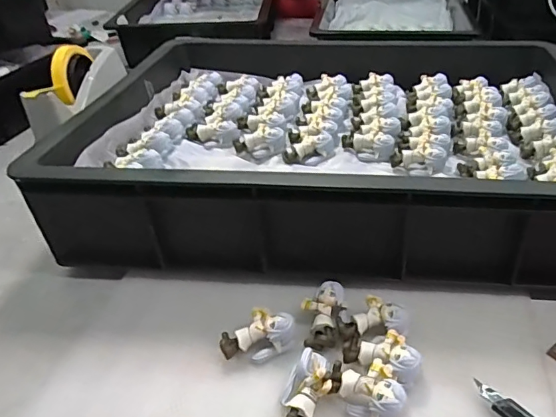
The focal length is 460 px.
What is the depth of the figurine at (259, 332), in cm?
39.4
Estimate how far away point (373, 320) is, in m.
0.391
